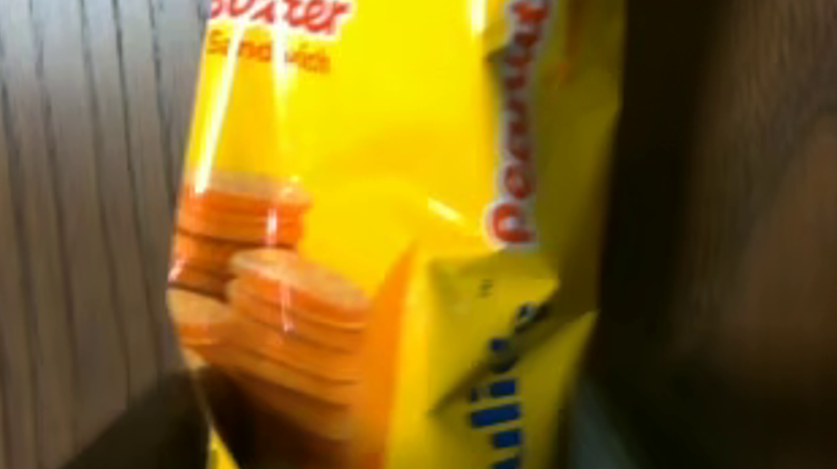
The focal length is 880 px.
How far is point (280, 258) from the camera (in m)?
0.09
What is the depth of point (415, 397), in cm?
8.0
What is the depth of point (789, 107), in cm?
11.1
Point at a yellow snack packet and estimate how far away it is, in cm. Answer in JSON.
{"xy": [394, 193], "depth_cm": 8.1}
